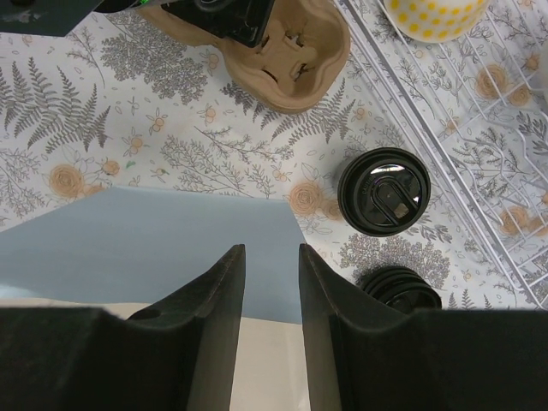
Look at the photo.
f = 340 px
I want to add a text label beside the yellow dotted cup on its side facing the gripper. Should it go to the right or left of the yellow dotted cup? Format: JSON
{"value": "left"}

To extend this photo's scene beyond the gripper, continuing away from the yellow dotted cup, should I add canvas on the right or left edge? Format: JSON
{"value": "left"}

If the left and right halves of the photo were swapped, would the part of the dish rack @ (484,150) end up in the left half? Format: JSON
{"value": "yes"}

